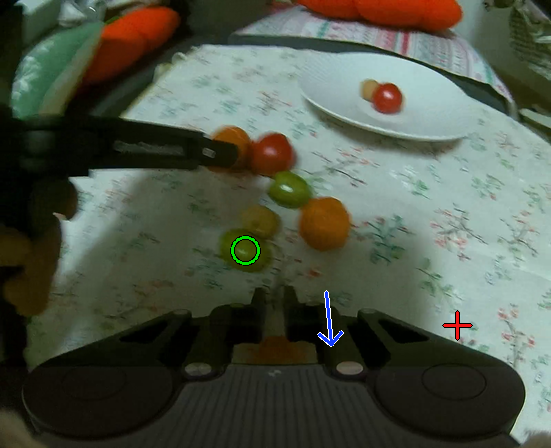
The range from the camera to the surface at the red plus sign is 0.14 m.
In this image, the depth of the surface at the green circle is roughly 0.17 m.
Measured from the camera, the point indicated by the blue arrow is 0.07 m away.
